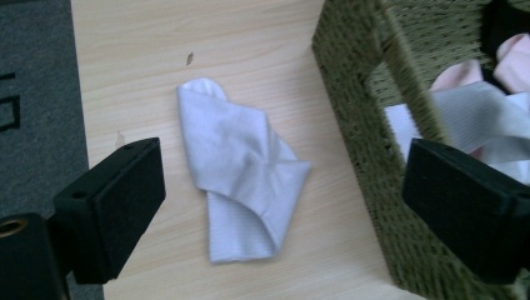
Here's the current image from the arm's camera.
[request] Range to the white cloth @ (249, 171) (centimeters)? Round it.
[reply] Depth: 24 centimeters.
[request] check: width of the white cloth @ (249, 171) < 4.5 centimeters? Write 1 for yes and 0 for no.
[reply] 0
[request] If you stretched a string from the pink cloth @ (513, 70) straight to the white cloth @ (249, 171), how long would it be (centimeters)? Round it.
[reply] They're about 29 centimeters apart.
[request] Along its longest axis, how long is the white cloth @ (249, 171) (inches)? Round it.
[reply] I'd guess 5 inches.
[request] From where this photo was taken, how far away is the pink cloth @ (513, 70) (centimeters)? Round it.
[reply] It's roughly 28 centimeters from the lens.
